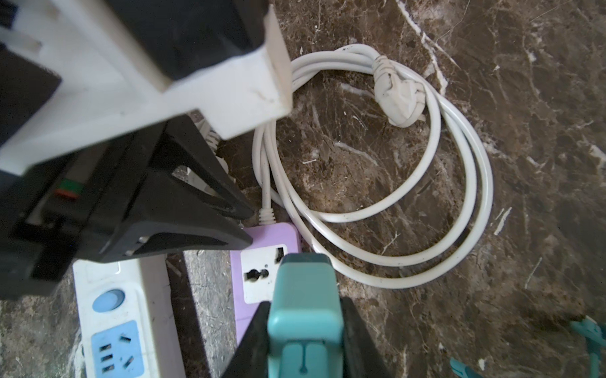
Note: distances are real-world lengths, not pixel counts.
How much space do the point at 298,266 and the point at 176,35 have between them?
3.43 inches

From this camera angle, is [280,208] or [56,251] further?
[280,208]

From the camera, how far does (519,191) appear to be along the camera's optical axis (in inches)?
7.25

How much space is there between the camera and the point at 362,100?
203 mm

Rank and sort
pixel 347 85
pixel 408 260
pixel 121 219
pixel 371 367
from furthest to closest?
1. pixel 347 85
2. pixel 408 260
3. pixel 121 219
4. pixel 371 367

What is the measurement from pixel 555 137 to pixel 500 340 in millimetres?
165

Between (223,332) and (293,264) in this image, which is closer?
(293,264)

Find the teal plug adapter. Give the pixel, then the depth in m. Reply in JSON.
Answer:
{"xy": [304, 297], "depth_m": 0.081}

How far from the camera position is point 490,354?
6.68 inches

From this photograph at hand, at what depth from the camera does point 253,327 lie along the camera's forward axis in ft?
0.247

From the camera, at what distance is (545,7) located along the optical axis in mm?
205

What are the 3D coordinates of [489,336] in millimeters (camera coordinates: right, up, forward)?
(143, -105, 171)

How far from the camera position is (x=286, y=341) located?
74 mm

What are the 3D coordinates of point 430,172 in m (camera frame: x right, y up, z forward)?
(0.109, 0.014, 0.190)

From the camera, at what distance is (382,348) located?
0.175 metres

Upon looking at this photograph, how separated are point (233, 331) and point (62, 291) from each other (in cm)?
15.2

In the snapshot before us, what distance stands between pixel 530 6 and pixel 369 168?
21.6cm

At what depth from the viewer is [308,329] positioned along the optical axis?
74mm
